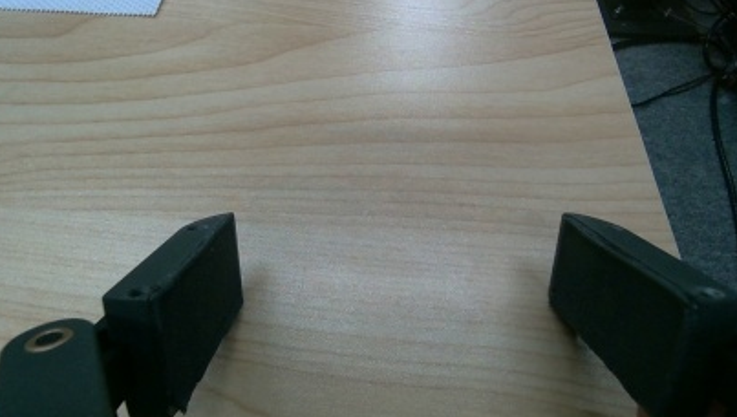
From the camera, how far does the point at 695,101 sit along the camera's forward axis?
1.037 m

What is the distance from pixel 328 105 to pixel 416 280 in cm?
6.6

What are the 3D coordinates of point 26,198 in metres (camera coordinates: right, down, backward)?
(-0.101, -0.003, -0.114)

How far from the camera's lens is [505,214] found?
0.373 feet

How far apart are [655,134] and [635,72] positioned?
0.698ft

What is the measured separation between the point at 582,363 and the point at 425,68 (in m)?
0.104

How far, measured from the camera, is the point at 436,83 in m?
0.139

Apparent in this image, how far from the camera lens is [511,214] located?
114mm

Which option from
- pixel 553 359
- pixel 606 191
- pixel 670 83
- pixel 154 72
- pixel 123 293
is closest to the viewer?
pixel 123 293

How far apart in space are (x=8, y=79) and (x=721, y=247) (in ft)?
3.702

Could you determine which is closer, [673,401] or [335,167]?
[673,401]

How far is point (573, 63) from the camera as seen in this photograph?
0.145m

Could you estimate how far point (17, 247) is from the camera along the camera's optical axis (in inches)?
4.20

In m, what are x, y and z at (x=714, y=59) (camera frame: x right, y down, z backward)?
(0.951, -0.411, -1.107)

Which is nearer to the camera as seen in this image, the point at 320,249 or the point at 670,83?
the point at 320,249

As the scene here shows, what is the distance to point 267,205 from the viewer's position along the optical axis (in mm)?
114

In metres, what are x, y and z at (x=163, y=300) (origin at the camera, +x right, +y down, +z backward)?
(-0.032, 0.014, -0.061)

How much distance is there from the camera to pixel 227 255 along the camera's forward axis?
0.083 m

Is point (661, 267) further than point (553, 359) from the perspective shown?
No

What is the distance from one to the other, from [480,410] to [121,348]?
7.4 cm

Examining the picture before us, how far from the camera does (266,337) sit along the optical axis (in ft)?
0.316

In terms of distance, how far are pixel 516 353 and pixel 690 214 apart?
40.64 inches

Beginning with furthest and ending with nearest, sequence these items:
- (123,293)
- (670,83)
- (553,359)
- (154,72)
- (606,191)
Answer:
(670,83) → (154,72) → (606,191) → (553,359) → (123,293)
